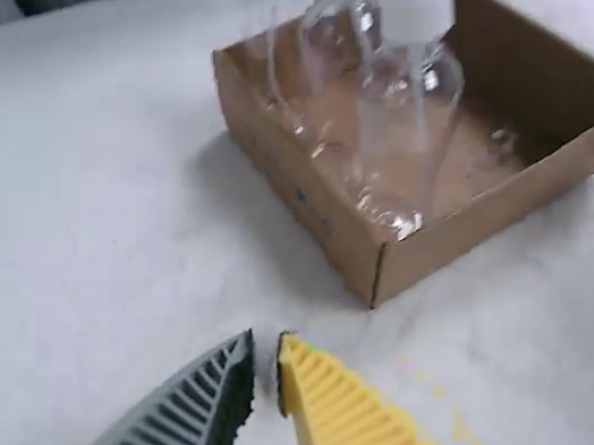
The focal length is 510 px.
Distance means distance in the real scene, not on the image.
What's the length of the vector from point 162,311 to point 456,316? 138 mm
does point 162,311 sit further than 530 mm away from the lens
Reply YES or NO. NO
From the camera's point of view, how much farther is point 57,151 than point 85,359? 88 mm
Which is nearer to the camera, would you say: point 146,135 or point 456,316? point 456,316
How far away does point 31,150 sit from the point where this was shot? 322 mm
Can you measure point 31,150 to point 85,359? 157 mm
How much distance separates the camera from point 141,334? 238 mm
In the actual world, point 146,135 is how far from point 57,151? 56 mm
